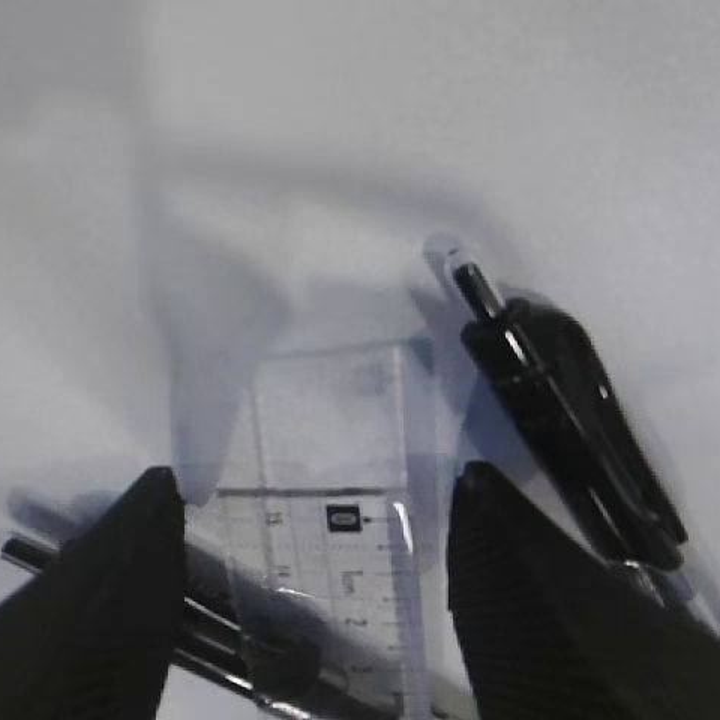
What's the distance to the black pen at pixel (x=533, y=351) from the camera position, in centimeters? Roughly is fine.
The distance between the lens and the black pen at pixel (x=533, y=351) is 11 centimeters.

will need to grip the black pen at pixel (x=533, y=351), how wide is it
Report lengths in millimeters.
The physical width of the black pen at pixel (x=533, y=351) comes out to 14 millimeters.

